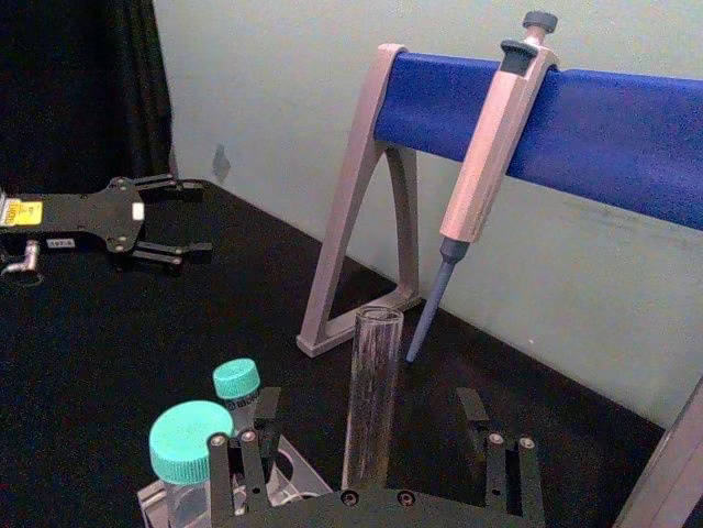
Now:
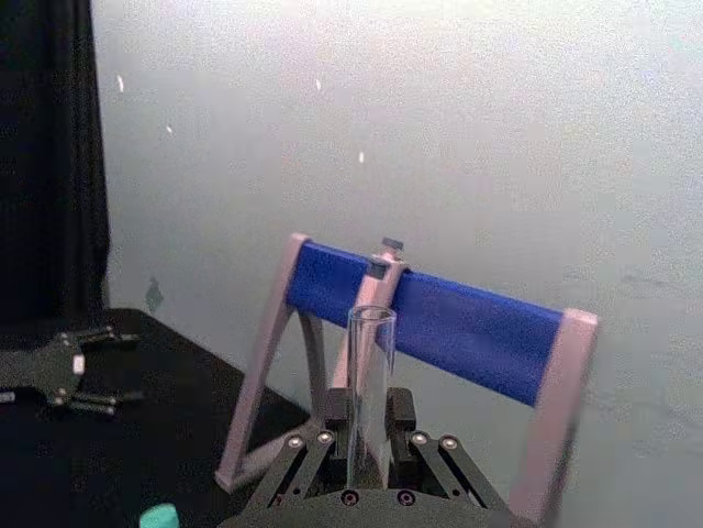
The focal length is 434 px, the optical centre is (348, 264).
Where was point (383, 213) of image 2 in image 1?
[502, 20]
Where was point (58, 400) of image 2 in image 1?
[119, 248]
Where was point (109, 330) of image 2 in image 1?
[169, 177]
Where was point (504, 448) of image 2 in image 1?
[646, 321]
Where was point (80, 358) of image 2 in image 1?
[140, 205]
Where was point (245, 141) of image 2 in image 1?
out of view
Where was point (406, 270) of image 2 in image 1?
[553, 67]
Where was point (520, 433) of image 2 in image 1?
[673, 304]
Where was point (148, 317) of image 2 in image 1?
[217, 187]
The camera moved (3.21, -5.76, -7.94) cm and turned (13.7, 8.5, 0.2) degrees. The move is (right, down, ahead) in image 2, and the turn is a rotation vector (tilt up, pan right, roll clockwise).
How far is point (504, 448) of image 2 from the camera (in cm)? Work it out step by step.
Same point in image 1: (646, 321)
Lens distortion: small
Without the rotation = (646, 321) rotated by (-13.7, -8.5, -0.2) degrees = (574, 421)
Parallax in x = 574 - 504 = 70 px
Pixels from centre = 574 - 348 = 226 px
Depth = (focal length · move right - pixels from centre · move ahead) / parallax = (434 · 3.21 - 226 · (-7.94)) / 70 = (1393.14 - (-1794.44)) / 70 = 3187.58 / 70 = 45.5 cm
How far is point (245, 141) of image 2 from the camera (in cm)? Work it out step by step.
Same point in image 1: out of view, so can't triangulate
Depth by eye ≈ 64.6 cm
